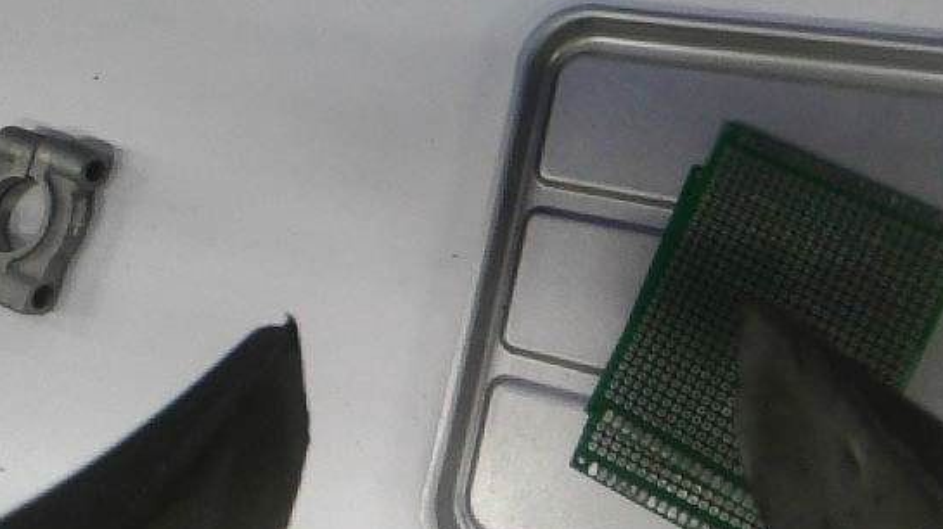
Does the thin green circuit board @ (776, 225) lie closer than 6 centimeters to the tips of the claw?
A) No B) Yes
A
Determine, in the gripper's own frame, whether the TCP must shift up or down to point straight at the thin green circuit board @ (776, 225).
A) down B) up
A
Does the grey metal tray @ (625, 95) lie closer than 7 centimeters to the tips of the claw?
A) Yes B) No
B
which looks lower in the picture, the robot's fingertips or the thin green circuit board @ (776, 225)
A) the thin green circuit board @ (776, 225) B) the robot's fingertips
B
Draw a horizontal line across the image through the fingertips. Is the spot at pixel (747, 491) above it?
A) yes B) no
B
